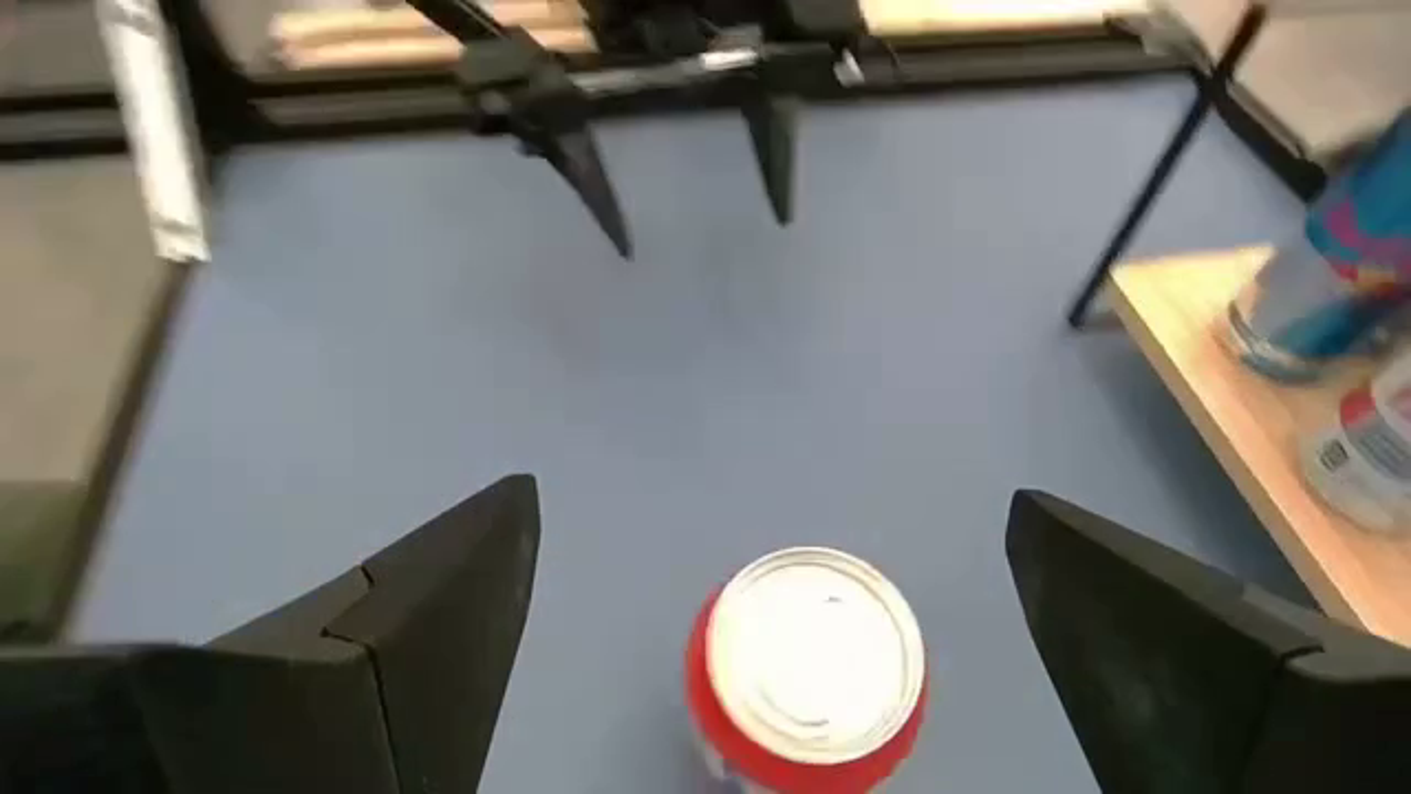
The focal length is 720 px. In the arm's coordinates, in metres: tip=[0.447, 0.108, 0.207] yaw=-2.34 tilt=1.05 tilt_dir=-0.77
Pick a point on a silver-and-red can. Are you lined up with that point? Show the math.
Silver-and-red can: pixel (805, 651)
Where the gripper would land if lowered vertically: (758, 704)
Error right in the image ~ 0.014 m
Error up in the image ~ 0.013 m
Image right, in the arm's axes = (cos(yaw), sin(yaw)) = (cos(-2.34), sin(-2.34)) = (-0.696, -0.718)
Image up, in the arm's axes = (-sin(yaw), cos(yaw)) = (0.718, -0.696)
Move = error right * image right + error up * image up = 0.014 * (-0.696, -0.718) + 0.013 * (0.718, -0.696) = (0.000, -0.019) m
Goal = tip + move = (0.447, 0.108) + (0.000, -0.019) = (0.447, 0.089) m
Length of the move = sqrt(0.000**2 + (-0.019)**2) = 0.019 m
Lined up (within 0.02 m)? 0.019 < 0.02, so yes
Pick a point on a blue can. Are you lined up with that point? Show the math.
Blue can: pixel (1315, 307)
Where the gripper would land if lowered vertically: (758, 704)
Error right in the image ~ 0.247 m
Error up in the image ~ 0.170 m
Image right, in the arm's axes = (cos(yaw), sin(yaw)) = (cos(-2.34), sin(-2.34)) = (-0.696, -0.718)
Image up, in the arm's axes = (-sin(yaw), cos(yaw)) = (0.718, -0.696)
Move = error right * image right + error up * image up = 0.247 * (-0.696, -0.718) + 0.170 * (0.718, -0.696) = (-0.050, -0.296) m
Goal = tip + move = (0.447, 0.108) + (-0.050, -0.296) = (0.397, -0.188) m
Length of the move = sqrt((-0.050)**2 + (-0.296)**2) = 0.300 m
Lined up (within 0.02 m)? 0.300 >= 0.02, so no
